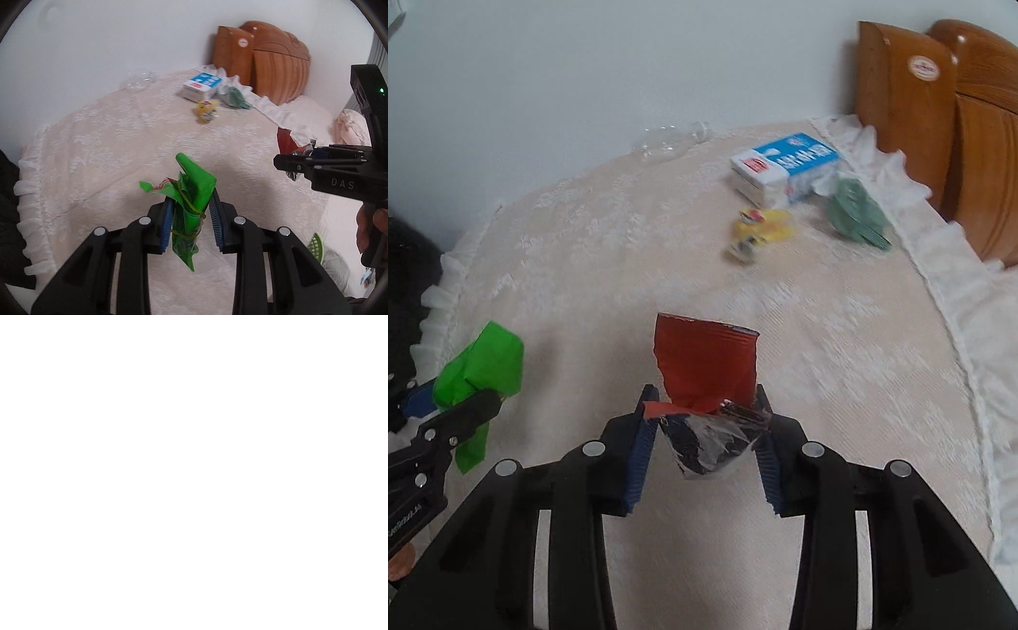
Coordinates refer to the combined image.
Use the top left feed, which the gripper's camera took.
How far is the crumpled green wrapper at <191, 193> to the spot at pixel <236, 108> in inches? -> about 12.4 in
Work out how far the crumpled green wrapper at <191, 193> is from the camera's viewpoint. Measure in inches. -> about 4.4 in
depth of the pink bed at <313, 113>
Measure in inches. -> about 39.9 in
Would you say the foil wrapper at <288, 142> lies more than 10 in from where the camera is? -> no
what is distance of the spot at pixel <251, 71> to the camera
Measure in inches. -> about 20.3 in
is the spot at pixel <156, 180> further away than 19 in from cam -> no
